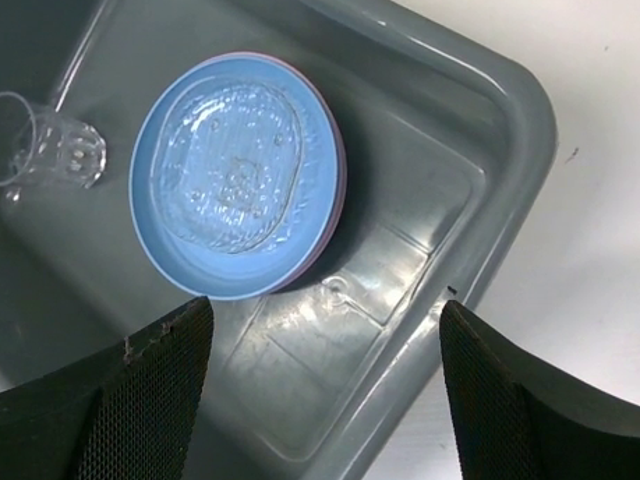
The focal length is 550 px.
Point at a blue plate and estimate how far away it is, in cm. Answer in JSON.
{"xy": [239, 177], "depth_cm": 46.0}
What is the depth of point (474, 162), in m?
0.413
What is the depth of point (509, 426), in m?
0.088
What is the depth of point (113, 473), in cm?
8.8
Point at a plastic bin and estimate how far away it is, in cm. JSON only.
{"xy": [77, 10], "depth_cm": 54.8}
